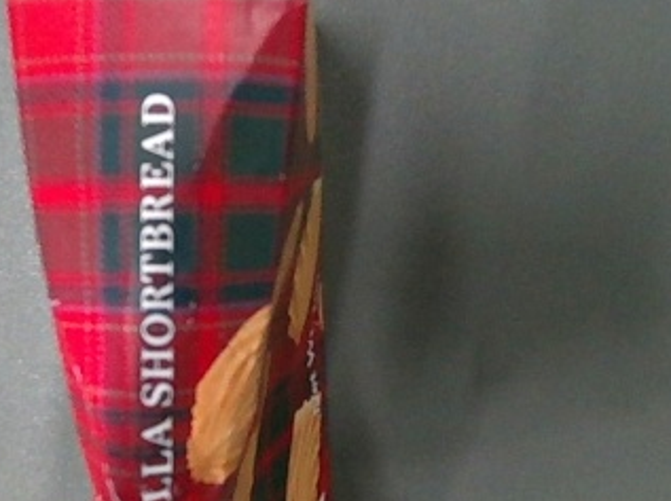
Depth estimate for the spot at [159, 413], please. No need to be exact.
Roughly 11cm.
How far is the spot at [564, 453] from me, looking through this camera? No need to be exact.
Roughly 23cm.
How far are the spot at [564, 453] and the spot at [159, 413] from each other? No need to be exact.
Roughly 15cm.
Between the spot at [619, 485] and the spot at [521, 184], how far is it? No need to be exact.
Roughly 9cm.
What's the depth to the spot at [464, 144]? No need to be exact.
Roughly 22cm.
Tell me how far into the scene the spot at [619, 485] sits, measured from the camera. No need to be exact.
Roughly 23cm.
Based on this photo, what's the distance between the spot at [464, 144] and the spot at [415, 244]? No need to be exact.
Roughly 3cm.
